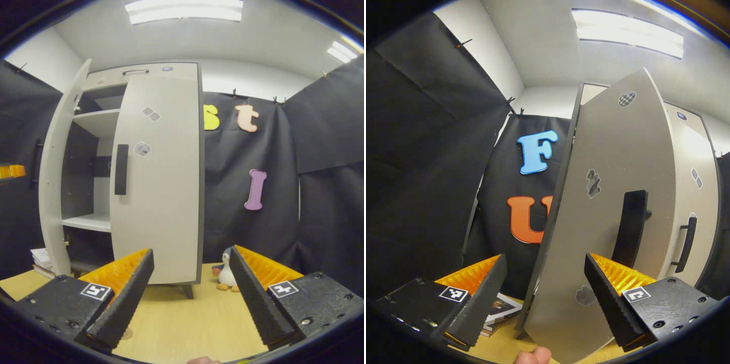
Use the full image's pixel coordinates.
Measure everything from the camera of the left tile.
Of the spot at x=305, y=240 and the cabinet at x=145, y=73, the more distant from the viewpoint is the spot at x=305, y=240.
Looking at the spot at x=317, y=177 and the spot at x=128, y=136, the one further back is the spot at x=317, y=177.
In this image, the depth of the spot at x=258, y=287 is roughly 71 mm.
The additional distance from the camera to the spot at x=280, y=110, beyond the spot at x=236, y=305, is 551 mm.
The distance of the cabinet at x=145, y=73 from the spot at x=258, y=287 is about 738 mm.
